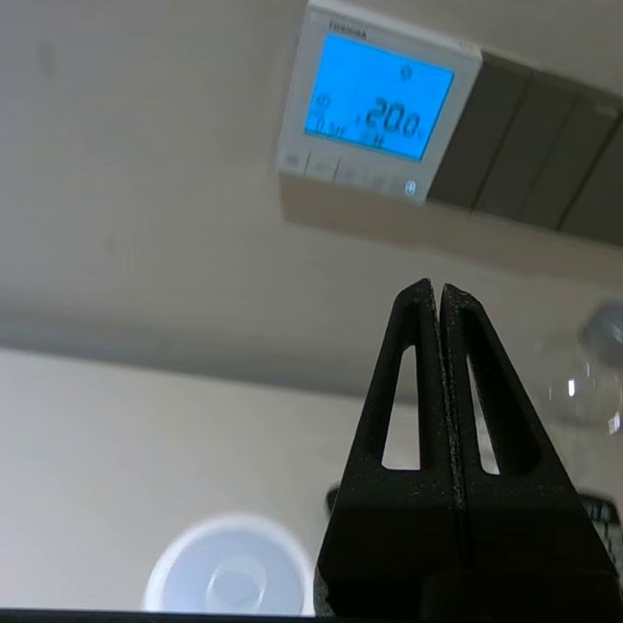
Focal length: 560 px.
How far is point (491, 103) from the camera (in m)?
0.291
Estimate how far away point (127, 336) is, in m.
0.408
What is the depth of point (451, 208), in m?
0.332
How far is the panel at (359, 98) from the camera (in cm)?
28.3
